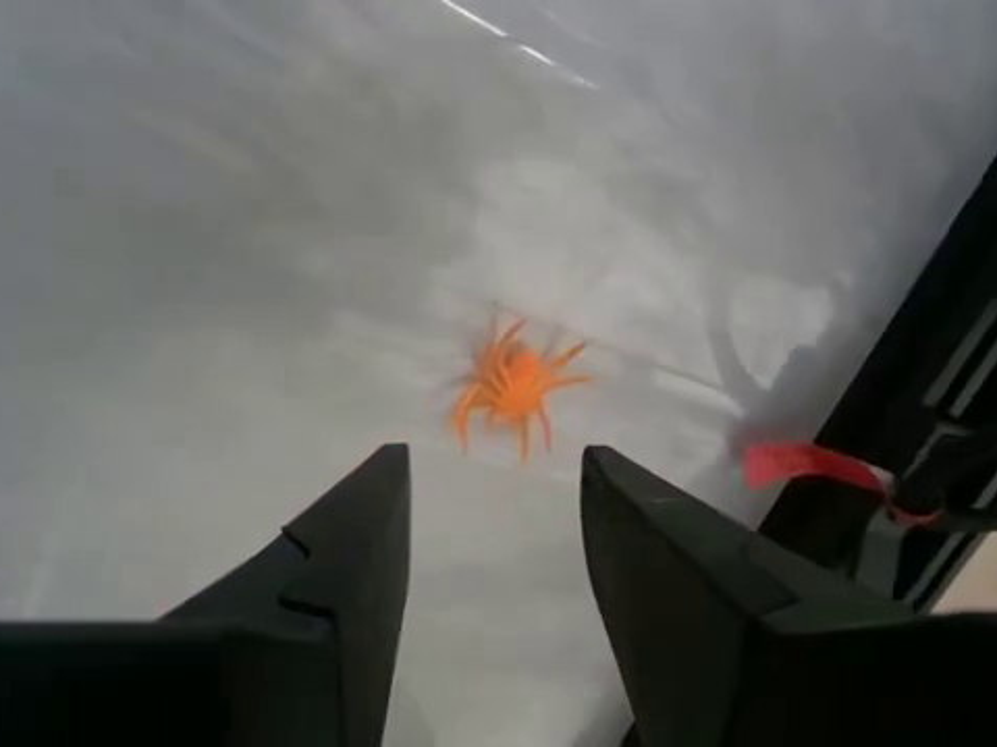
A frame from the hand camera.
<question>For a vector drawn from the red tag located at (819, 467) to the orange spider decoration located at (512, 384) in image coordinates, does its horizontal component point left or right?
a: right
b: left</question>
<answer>b</answer>
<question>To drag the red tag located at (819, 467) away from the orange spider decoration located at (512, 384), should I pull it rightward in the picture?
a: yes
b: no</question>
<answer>a</answer>
